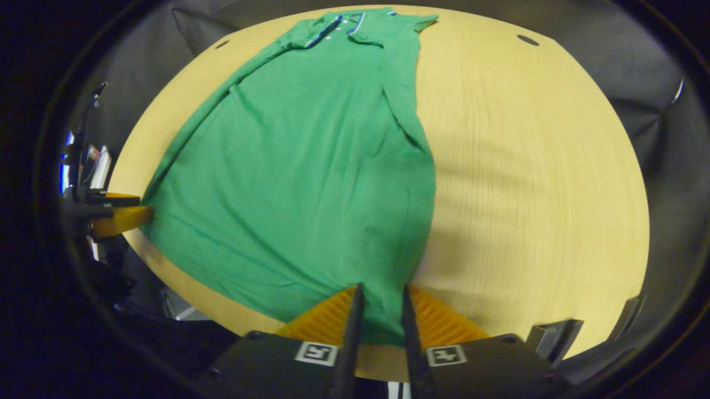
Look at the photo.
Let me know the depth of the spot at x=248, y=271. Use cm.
Approximately 16.2cm.
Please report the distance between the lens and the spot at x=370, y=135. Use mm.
That's 183mm.
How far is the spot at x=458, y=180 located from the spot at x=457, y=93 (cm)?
Close to 12.0cm.
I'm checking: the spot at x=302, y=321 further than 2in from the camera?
yes
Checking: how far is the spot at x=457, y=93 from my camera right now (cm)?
Around 18.7cm.
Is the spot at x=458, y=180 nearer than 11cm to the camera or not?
no
